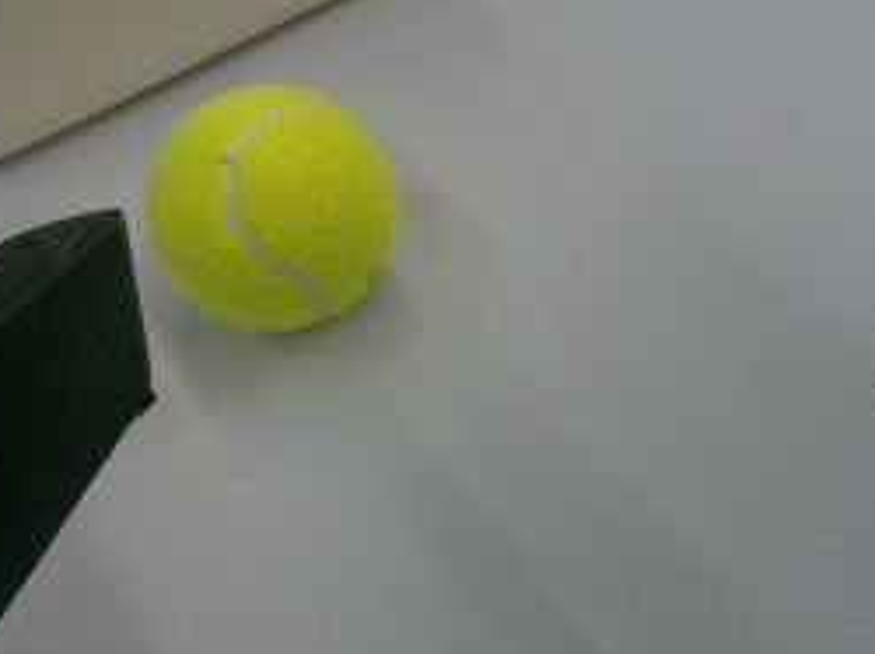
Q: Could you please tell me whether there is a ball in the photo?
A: Yes, there is a ball in the photo.
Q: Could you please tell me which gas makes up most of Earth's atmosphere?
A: Nitrogen.
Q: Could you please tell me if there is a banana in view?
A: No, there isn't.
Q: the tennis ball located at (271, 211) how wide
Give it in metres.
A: 0.063
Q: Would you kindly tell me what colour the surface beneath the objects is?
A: The surface is a light grey.
